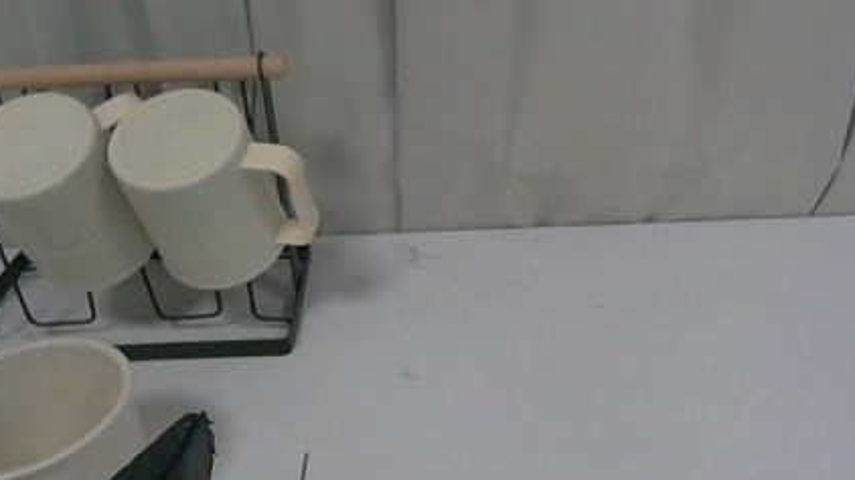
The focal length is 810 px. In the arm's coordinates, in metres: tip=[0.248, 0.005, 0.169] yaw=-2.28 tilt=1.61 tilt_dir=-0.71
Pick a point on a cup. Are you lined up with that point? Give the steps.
Cup: at (21, 428)
Where the gripper would land, going straight down: below the picture
Offset right in the picture ≈ -0.225 m
Offset up in the picture ≈ 0.231 m
Picture right, in the arm's axes = (cos(yaw), sin(yaw)) = (cos(-2.28), sin(-2.28)) = (-0.651, -0.759)
Picture up, in the arm's axes = (-sin(yaw), cos(yaw)) = (0.759, -0.651)
Move = offset right · picture right + offset up · picture up = -0.225 · (-0.651, -0.759) + 0.231 · (0.759, -0.651) = (0.322, 0.020) m
Goal = tip + move = (0.248, 0.005) + (0.322, 0.020) = (0.570, 0.025) m
Distance to move = √(0.322² + 0.020²) = 0.323 m
Lined up (within 0.02 m)? 0.323 ≥ 0.02, so no
